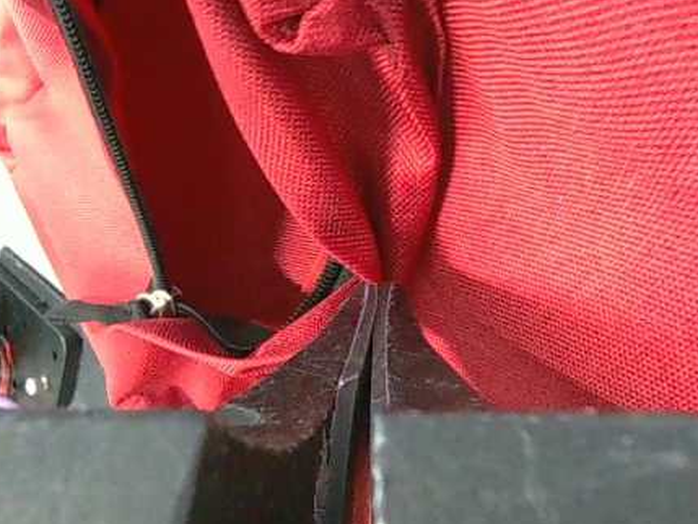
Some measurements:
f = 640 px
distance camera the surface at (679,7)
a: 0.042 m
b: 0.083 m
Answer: b
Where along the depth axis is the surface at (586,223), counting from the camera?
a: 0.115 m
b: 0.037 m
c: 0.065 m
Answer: a
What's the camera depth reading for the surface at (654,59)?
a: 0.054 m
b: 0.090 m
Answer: b
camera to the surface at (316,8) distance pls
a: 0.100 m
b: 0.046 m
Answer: a
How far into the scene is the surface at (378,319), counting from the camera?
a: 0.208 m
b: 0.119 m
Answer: b
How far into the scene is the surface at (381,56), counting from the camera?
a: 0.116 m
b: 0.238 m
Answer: a
